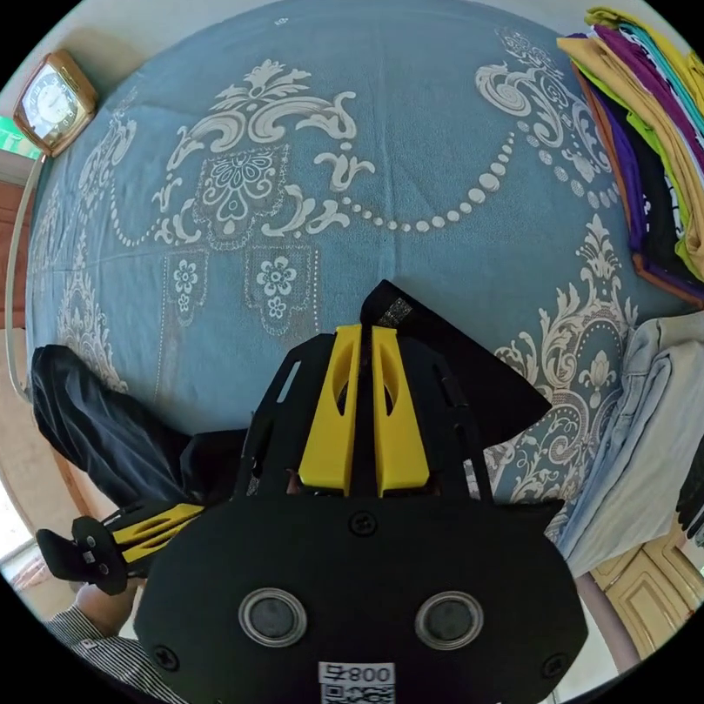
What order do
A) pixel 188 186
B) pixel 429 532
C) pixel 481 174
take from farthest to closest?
pixel 188 186, pixel 481 174, pixel 429 532

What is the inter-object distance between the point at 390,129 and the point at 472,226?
12.2 cm

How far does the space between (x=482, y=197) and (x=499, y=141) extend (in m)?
0.076

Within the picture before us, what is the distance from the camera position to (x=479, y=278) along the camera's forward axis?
0.179 metres

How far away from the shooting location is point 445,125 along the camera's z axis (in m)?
0.160

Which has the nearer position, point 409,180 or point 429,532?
point 429,532

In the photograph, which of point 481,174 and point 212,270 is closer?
point 481,174

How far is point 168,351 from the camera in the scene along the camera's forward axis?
229 mm

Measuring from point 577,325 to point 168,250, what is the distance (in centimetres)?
42.8

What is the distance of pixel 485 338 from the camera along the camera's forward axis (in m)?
0.184

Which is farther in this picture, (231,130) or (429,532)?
(231,130)

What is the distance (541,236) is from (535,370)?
12.1cm

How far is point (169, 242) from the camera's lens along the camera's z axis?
0.698 feet

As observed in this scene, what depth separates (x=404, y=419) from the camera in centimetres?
7.6

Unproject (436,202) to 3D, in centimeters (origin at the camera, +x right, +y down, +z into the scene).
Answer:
(7.1, -12.5, 17.5)

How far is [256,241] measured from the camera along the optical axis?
0.199 meters

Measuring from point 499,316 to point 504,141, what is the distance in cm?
17.7

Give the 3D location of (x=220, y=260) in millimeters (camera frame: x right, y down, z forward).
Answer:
(-127, -86, 206)

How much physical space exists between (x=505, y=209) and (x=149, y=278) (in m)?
0.381

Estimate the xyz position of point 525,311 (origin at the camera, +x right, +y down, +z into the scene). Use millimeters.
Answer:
(148, -33, 176)

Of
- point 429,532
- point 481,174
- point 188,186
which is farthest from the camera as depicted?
point 188,186

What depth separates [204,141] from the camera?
0.191m

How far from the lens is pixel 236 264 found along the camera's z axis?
0.671 ft
